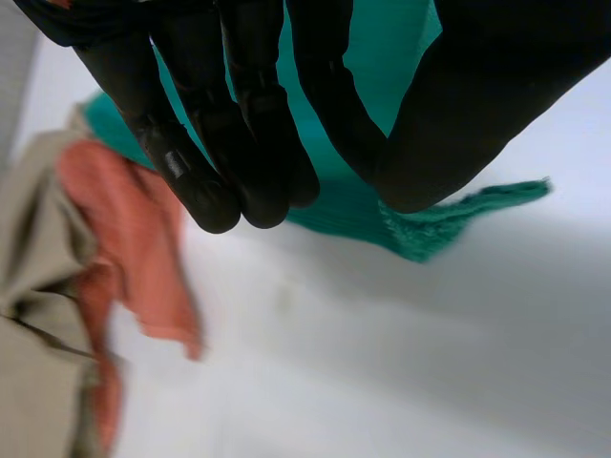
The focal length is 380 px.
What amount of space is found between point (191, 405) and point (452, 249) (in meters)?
0.23

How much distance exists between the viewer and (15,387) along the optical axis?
29.5cm

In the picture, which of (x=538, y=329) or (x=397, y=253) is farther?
(x=397, y=253)

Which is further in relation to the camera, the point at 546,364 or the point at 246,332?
the point at 246,332

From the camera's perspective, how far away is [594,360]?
0.20 meters

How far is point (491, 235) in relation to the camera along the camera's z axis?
23.1cm

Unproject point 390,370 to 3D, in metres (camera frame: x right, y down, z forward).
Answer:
(0.055, 0.090, 0.241)

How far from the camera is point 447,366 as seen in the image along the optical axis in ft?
0.75

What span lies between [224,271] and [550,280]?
0.22m

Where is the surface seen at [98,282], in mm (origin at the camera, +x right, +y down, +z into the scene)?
(-193, 47, 347)

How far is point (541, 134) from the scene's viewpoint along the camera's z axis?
22.8cm

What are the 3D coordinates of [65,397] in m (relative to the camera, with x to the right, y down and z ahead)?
(-0.186, 0.128, 0.286)

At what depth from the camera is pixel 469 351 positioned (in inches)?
8.88

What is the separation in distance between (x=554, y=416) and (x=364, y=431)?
0.11 meters

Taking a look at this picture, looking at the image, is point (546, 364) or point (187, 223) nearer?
point (546, 364)

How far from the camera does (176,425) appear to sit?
0.30m

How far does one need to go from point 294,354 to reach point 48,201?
25.9 centimetres

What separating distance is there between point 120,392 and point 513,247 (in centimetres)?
34.3

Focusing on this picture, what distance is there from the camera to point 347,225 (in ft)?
0.88

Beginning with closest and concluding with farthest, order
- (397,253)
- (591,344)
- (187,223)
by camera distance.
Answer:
(591,344), (397,253), (187,223)

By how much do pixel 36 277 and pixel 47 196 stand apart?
0.08 metres

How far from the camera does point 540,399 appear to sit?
0.21m

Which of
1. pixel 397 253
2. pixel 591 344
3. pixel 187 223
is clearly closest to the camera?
pixel 591 344
